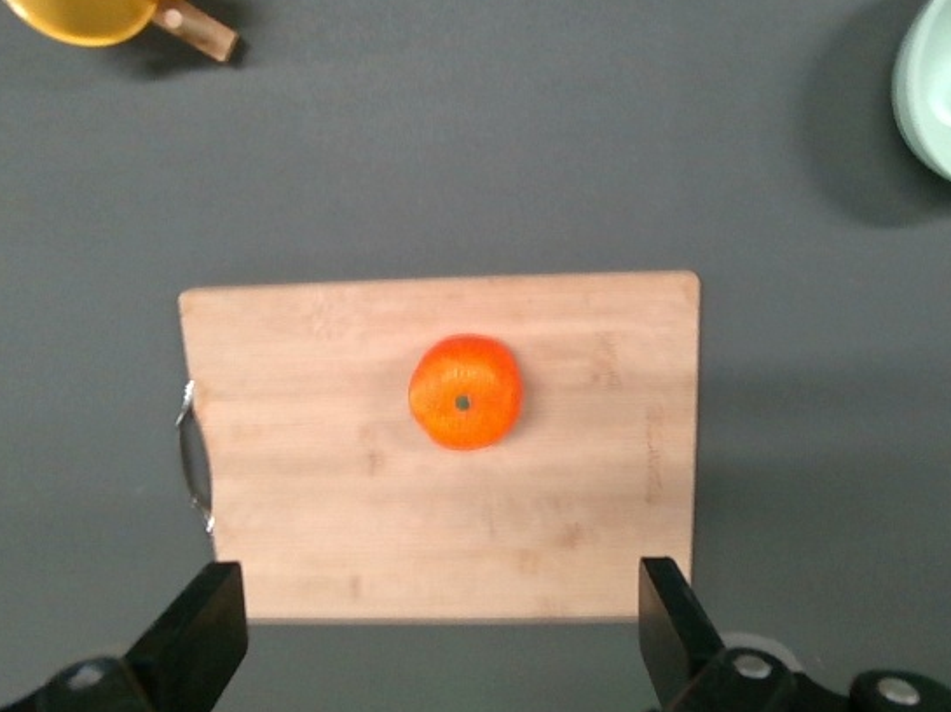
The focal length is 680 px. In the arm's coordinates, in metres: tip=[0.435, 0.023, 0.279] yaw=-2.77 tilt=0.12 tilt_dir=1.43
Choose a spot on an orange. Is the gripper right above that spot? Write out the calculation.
Orange: pixel (465, 391)
Where the gripper would land: (491, 382)
Offset right in the image ≈ -0.015 m
Offset up in the image ≈ -0.005 m
Image right, in the arm's axes = (cos(yaw), sin(yaw)) = (cos(-2.77), sin(-2.77)) = (-0.932, -0.363)
Image up, in the arm's axes = (-sin(yaw), cos(yaw)) = (0.363, -0.932)
Move = offset right * image right + offset up * image up = -0.015 * (-0.932, -0.363) + (-0.005) * (0.363, -0.932) = (0.012, 0.010) m
Goal = tip + move = (0.435, 0.023) + (0.012, 0.010) = (0.447, 0.033) m
Distance to move = sqrt(0.012^2 + 0.010^2) = 0.016 m
Lined up (within 0.02 m)? 0.016 < 0.02, so yes
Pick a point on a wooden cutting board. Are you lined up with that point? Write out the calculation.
Wooden cutting board: pixel (348, 515)
Where the gripper would land: (491, 382)
Offset right in the image ≈ -0.104 m
Offset up in the image ≈ -0.110 m
Image right, in the arm's axes = (cos(yaw), sin(yaw)) = (cos(-2.77), sin(-2.77)) = (-0.932, -0.363)
Image up, in the arm's axes = (-sin(yaw), cos(yaw)) = (0.363, -0.932)
Move = offset right * image right + offset up * image up = -0.104 * (-0.932, -0.363) + (-0.110) * (0.363, -0.932) = (0.057, 0.140) m
Goal = tip + move = (0.435, 0.023) + (0.057, 0.140) = (0.492, 0.163) m
Distance to move = sqrt(0.057^2 + 0.140^2) = 0.151 m
Lined up (within 0.02 m)? 0.151 >= 0.02, so no
